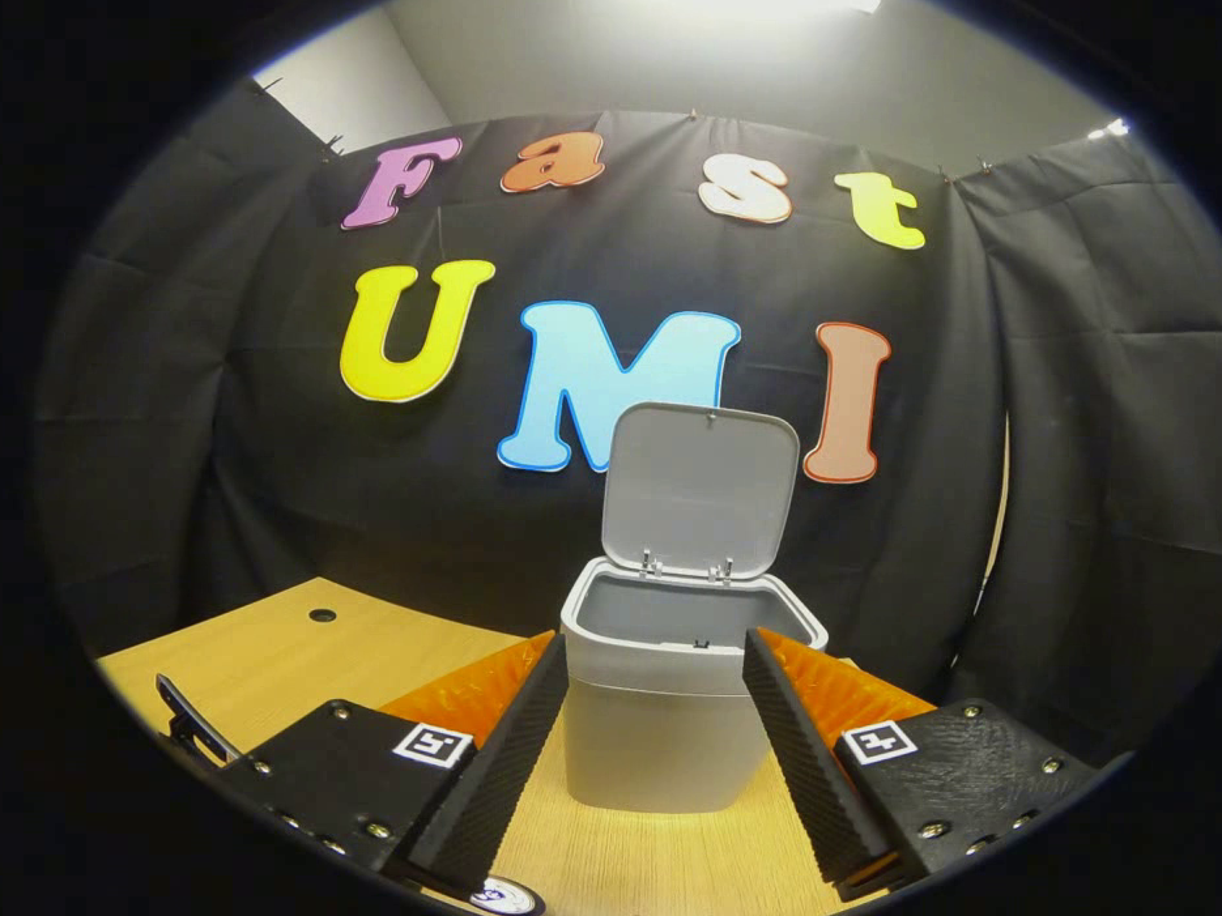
Q: Does a 27 cm opening suffice to grasp the lid across its width?
A: Yep.
Q: depth from camera for the lid
A: 43.1 cm.
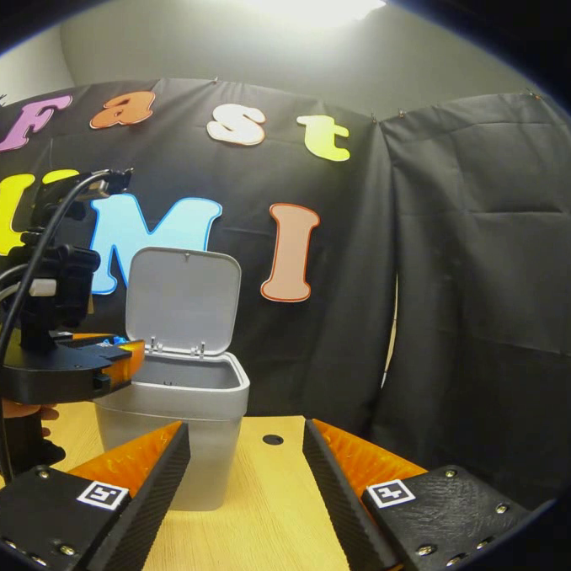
Q: depth from camera for the white desktop bin
A: 47.2 cm.
